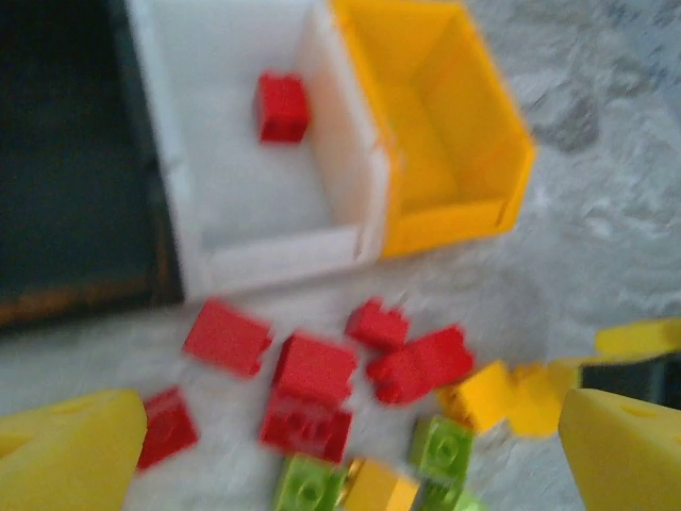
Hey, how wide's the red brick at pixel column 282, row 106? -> About 3.6 centimeters.
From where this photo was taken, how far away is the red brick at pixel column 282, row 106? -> Its depth is about 28.9 centimeters.
